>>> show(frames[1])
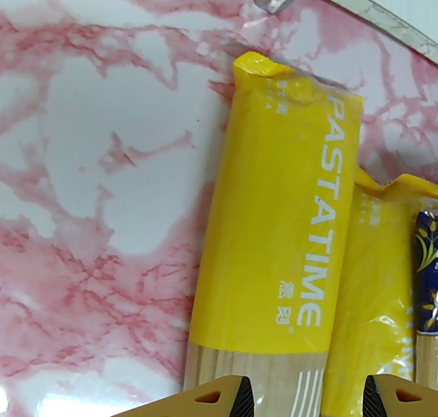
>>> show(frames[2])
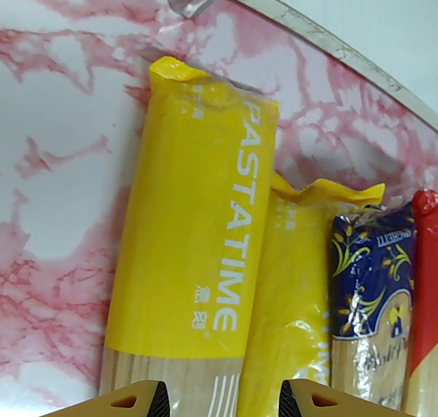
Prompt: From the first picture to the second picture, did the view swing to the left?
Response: no

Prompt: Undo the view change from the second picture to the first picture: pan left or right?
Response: right

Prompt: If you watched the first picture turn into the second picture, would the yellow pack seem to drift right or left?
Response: left

